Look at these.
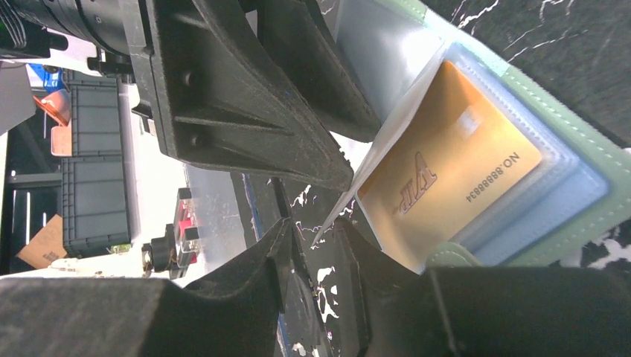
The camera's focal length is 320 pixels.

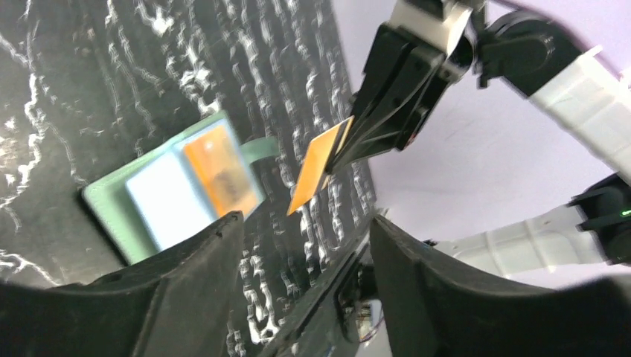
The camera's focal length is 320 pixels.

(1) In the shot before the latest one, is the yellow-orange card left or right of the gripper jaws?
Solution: right
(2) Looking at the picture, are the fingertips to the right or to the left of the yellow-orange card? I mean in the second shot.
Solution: right
